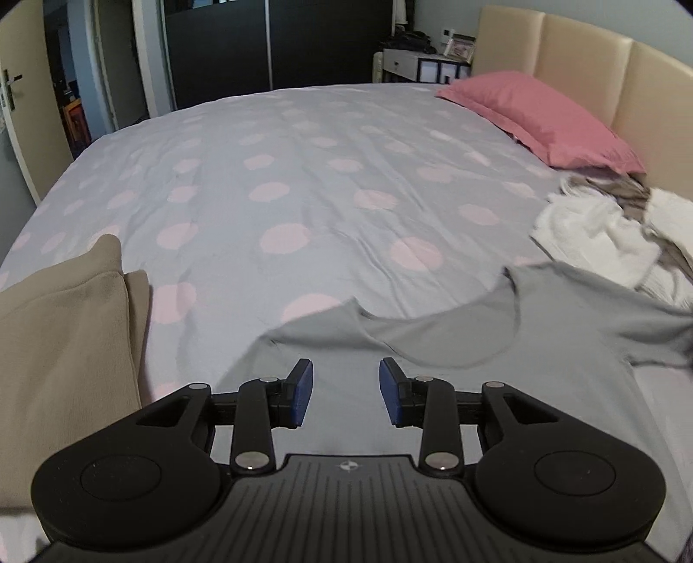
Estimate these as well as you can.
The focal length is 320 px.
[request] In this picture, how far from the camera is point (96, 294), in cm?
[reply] 27.4 cm
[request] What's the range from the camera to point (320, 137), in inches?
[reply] 28.3 in
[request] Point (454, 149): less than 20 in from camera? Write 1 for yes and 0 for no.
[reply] 0
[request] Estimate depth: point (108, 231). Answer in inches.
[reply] 18.8 in
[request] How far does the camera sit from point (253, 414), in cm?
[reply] 7.8 cm
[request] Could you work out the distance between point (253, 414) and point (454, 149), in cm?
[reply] 77.3 cm
